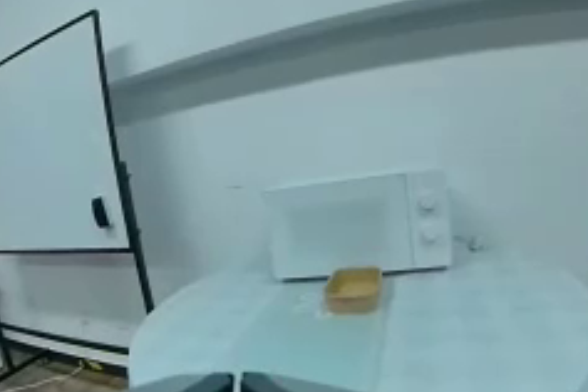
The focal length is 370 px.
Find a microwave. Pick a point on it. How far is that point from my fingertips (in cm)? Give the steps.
Where the fingertips would meet: at (225, 375), depth ≈ 10.7 cm
Microwave: at (388, 222), depth ≈ 87.9 cm
Forward = object depth - fingertip depth = 87.9 - 10.7 = 77.2 cm
Right of the fingertips ≈ 34.7 cm
Down from the fingertips ≈ 0.3 cm
Total distance = √(forward² + right² + down²) = √(77.2² + 34.7² + 0.3²) = 84.6 cm
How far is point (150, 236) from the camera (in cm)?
166.0
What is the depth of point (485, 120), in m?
1.066
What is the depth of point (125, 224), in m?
1.317
